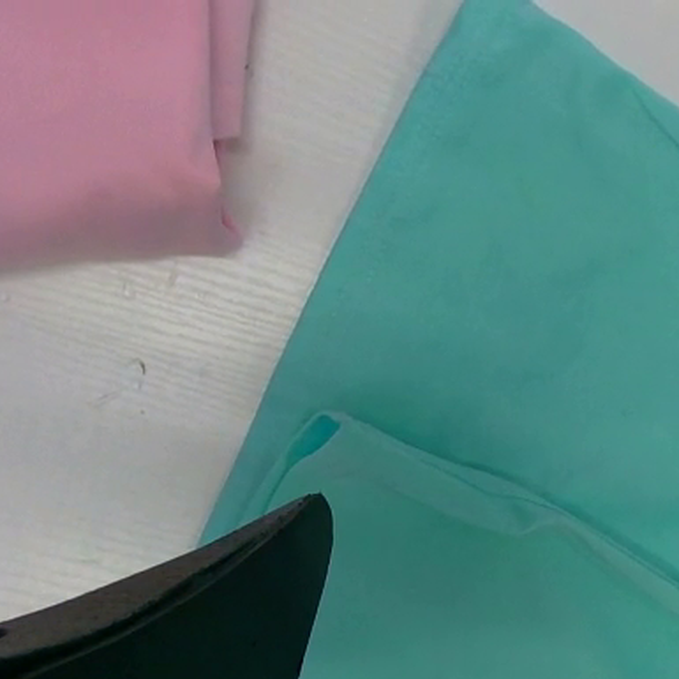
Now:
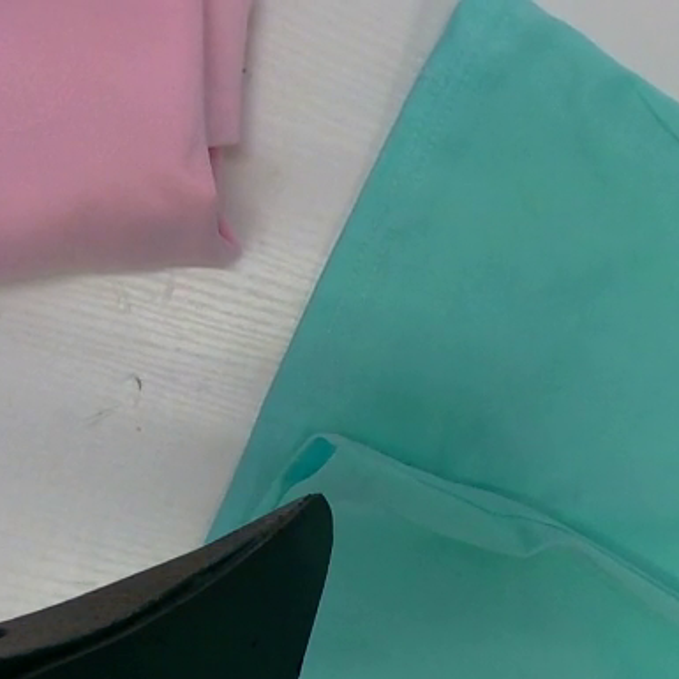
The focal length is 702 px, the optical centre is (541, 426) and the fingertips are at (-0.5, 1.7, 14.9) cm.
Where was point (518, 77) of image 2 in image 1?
[518, 75]
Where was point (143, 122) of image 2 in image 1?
[151, 115]
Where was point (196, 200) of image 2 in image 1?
[201, 190]
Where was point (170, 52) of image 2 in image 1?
[176, 48]
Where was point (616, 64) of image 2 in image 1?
[612, 64]
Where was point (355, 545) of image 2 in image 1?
[356, 522]
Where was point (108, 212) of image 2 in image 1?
[116, 201]
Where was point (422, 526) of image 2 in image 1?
[421, 503]
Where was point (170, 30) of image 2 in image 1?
[176, 28]
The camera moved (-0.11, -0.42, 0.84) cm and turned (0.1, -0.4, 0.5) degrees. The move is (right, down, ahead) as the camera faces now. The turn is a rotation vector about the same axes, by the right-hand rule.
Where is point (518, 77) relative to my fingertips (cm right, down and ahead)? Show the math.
In image 1: (518, 75)
Lens distortion: small
With the camera's turn undone = (518, 75) rotated by (-0.1, 0.4, -0.5) degrees = (520, 77)
Parallax in x = 520 - 518 = 2 px, too small to triangulate
Depth by eye ≈ 26.1 cm
Right of the camera = (x - centre x) * depth / focal length = (518 - 541) * 26.1 / 702 = -0.9 cm
Down from the camera = (y - centre y) * depth / focal length = (77 - 426) * 26.1 / 702 = -13.0 cm
From the fingertips = (right, down, depth) - fingertips = (-0.9, -13.0, 26.1) - (-0.5, 1.7, 14.9) = (-0.4, -14.7, 11.2) cm
Is that point where the fingertips would close? no
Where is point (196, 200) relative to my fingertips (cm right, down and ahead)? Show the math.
In image 1: (201, 190)
Lens distortion: small
With the camera's turn undone = (201, 190) rotated by (-0.1, 0.4, -0.5) degrees = (205, 195)
Parallax in x = 205 - 196 = 9 px, too small to triangulate
Depth by eye ≈ 19.5 cm
Right of the camera = (x - centre x) * depth / focal length = (196 - 541) * 19.5 / 702 = -9.6 cm
Down from the camera = (y - centre y) * depth / focal length = (200 - 426) * 19.5 / 702 = -6.3 cm
From the fingertips = (right, down, depth) - fingertips = (-9.6, -6.3, 19.5) - (-0.5, 1.7, 14.9) = (-9.1, -8.0, 4.6) cm
Is that point where the fingertips would close? no
